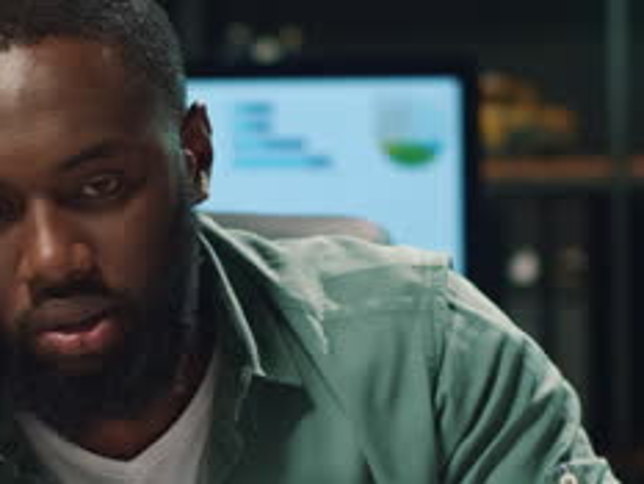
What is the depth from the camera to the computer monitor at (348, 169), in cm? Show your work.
Edges: (212, 172), (475, 172)
True size across the view ≈ 19.9 cm
Size in pixels = 475 - 212 = 263 px
Focal length ≈ 3780 px
Depth = focal length × true size / size in pixels = 3780 × 19.9 / 263 = 286.0 cm
